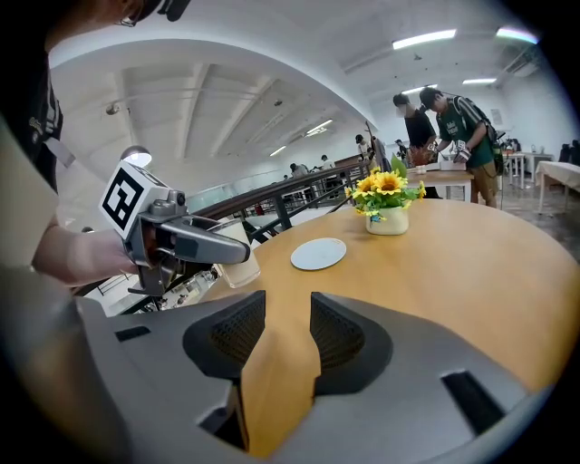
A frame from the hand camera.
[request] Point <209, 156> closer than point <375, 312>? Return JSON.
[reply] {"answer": false}
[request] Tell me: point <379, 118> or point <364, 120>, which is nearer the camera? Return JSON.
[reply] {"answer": "point <364, 120>"}
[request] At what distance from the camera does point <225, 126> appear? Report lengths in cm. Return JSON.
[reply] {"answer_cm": 377}
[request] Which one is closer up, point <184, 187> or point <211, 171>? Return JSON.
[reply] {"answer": "point <184, 187>"}
